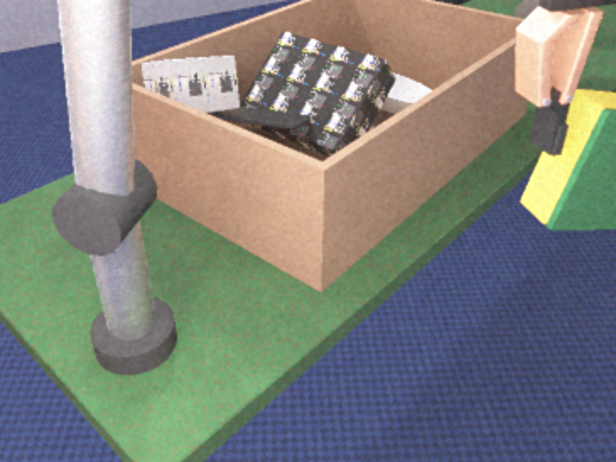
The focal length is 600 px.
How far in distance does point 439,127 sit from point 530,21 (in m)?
0.474

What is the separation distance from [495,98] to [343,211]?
40.1cm

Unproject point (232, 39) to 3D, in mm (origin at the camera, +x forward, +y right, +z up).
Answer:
(971, -126, 320)

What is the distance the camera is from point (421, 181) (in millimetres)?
827

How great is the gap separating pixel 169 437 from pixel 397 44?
34.54 inches

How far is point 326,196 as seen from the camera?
25.14 inches

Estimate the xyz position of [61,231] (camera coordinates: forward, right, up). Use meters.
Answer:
(0.520, -0.216, 0.000)

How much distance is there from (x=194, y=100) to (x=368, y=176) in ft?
0.949

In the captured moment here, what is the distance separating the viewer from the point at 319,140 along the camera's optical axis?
0.906 metres

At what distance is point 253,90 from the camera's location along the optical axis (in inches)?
38.93

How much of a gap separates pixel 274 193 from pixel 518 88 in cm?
36.6

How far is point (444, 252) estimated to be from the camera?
221.9 cm

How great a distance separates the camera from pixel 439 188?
0.892 meters

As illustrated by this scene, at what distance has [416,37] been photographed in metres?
1.135

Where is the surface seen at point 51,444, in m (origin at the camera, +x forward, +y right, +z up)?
(1.584, -0.666, -0.550)

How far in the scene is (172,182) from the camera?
2.685 ft

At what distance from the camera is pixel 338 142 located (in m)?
0.891
